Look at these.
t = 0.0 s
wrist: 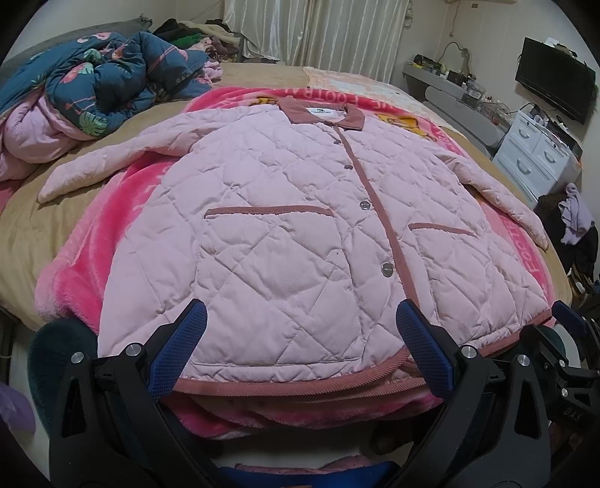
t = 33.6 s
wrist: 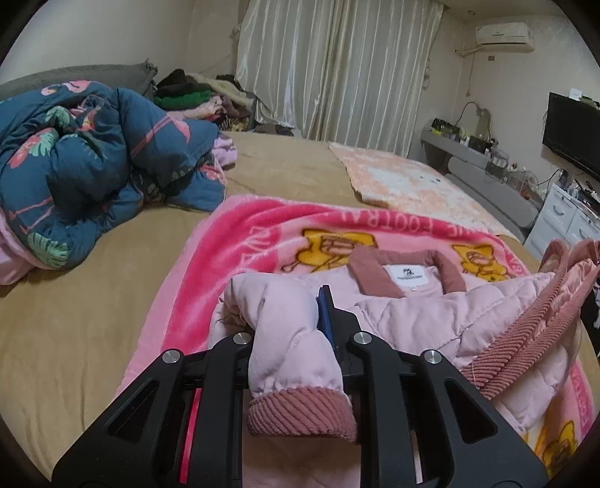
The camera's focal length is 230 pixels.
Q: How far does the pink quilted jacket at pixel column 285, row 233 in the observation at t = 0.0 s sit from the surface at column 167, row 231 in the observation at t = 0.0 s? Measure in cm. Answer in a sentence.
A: The pink quilted jacket at pixel column 285, row 233 in the observation at t = 0.0 s lies at a distance from the surface at column 167, row 231 in the observation at t = 0.0 s of about 12.9 centimetres.
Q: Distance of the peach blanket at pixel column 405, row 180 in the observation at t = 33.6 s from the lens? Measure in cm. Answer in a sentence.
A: The range from the camera to the peach blanket at pixel column 405, row 180 in the observation at t = 33.6 s is 97.5 centimetres.
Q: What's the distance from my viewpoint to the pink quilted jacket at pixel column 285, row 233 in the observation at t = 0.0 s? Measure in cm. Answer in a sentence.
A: The pink quilted jacket at pixel column 285, row 233 in the observation at t = 0.0 s sits 22.8 centimetres from the camera.
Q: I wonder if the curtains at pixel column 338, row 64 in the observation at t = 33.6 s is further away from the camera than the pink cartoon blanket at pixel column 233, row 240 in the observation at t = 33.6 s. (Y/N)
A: Y
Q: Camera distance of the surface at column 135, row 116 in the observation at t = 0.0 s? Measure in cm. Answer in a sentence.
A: Relative to the camera, the surface at column 135, row 116 in the observation at t = 0.0 s sits at a depth of 57.1 centimetres.
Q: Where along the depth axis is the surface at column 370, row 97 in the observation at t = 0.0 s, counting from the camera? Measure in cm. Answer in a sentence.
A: The photo places the surface at column 370, row 97 in the observation at t = 0.0 s at a depth of 90.2 centimetres.
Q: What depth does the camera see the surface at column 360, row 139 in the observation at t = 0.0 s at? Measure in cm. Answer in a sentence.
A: The surface at column 360, row 139 in the observation at t = 0.0 s appears at a camera distance of 45.5 centimetres.
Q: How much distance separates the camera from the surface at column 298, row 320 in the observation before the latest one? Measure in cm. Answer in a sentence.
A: The distance from the camera to the surface at column 298, row 320 in the observation before the latest one is 18.1 centimetres.
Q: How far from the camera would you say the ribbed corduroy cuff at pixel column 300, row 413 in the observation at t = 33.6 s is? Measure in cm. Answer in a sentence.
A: The ribbed corduroy cuff at pixel column 300, row 413 in the observation at t = 33.6 s has a depth from the camera of 4.9 centimetres.
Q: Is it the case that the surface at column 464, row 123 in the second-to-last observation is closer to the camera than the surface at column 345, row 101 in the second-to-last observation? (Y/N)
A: N
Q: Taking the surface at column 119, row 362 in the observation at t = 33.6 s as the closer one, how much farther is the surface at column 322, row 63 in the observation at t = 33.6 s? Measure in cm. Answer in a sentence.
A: Relative to the camera, the surface at column 322, row 63 in the observation at t = 33.6 s is deeper than the surface at column 119, row 362 in the observation at t = 33.6 s by 168.7 centimetres.
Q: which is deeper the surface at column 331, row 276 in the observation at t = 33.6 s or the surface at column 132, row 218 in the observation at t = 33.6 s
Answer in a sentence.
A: Comparing the surface at column 331, row 276 in the observation at t = 33.6 s with the surface at column 132, row 218 in the observation at t = 33.6 s, the object at greater depth is the surface at column 132, row 218 in the observation at t = 33.6 s.
